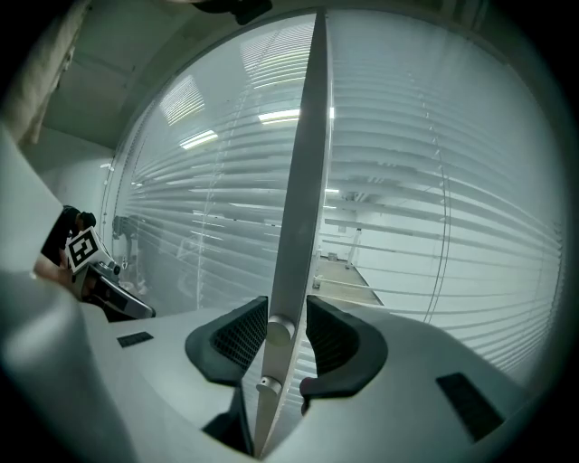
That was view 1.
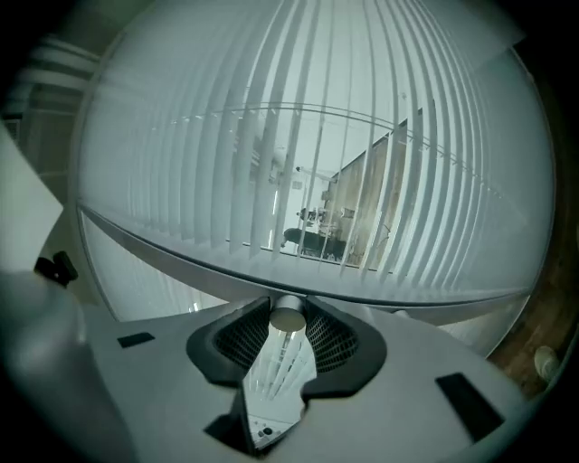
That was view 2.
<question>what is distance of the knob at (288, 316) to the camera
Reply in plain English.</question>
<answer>The knob at (288, 316) lies at roughly 9.9 centimeters from the camera.</answer>
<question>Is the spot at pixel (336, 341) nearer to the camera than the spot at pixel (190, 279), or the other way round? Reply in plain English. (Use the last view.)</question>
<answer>Comparing the spot at pixel (190, 279) and the spot at pixel (336, 341), the smaller distance from the camera belongs to the spot at pixel (336, 341).</answer>
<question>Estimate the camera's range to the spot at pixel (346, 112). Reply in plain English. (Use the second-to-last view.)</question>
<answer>The scene depth at the spot at pixel (346, 112) is 12.8 centimeters.</answer>
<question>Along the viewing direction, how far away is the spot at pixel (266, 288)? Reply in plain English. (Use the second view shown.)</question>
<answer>The camera's distance to the spot at pixel (266, 288) comes out to 10.9 centimeters.</answer>
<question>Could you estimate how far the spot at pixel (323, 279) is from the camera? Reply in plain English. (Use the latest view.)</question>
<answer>The distance from the camera to the spot at pixel (323, 279) is 11.7 centimeters.</answer>
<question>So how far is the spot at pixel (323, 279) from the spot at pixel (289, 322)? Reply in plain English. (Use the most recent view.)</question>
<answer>A string stretched from the spot at pixel (323, 279) to the spot at pixel (289, 322) would measure 4.7 centimeters.</answer>
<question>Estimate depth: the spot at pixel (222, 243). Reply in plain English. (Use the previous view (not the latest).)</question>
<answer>Seen from the camera, the spot at pixel (222, 243) lies at a depth of 19.7 centimeters.</answer>
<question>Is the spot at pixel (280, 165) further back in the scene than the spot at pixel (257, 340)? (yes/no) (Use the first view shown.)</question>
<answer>yes</answer>
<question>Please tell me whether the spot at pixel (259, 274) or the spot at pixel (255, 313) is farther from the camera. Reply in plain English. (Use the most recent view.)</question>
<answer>Comparing the spot at pixel (259, 274) with the spot at pixel (255, 313), the object at greater depth is the spot at pixel (259, 274).</answer>
